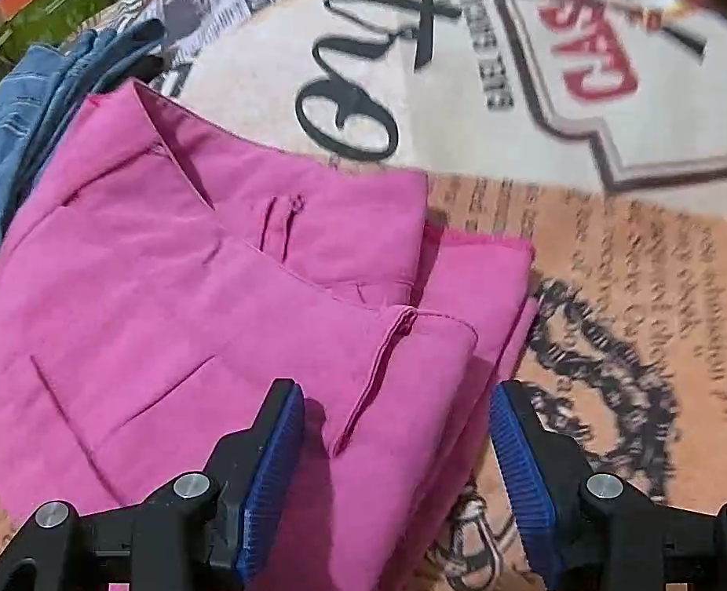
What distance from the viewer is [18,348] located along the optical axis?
0.145 m

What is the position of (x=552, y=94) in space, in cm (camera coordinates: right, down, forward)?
(8.7, -9.3, 20.0)

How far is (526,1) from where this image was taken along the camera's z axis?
221 mm

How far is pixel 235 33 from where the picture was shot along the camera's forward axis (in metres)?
0.270

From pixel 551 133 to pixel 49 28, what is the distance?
1.648 metres

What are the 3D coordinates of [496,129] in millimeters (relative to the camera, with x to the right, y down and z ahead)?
(59, -74, 202)

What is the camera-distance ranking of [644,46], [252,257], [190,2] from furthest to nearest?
[190,2] > [644,46] > [252,257]

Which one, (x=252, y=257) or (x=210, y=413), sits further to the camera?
(x=252, y=257)

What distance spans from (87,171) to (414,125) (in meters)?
0.148

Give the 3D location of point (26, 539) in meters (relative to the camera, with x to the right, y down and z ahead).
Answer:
(-0.058, 0.042, 0.060)

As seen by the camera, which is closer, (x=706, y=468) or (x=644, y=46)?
(x=706, y=468)

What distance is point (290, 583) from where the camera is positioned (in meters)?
0.098

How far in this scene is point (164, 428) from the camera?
0.131 meters

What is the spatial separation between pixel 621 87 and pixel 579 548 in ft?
0.680

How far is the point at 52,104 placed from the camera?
323 millimetres

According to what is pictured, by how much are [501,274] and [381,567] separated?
0.105 metres

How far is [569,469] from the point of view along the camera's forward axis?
0.081 meters

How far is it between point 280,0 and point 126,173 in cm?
34.0

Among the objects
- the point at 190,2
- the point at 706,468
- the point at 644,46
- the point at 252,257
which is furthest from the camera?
the point at 190,2

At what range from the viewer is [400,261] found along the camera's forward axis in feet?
0.532

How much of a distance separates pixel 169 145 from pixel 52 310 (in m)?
0.087

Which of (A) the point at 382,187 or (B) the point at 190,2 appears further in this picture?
(B) the point at 190,2

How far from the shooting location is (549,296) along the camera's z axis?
0.165 m
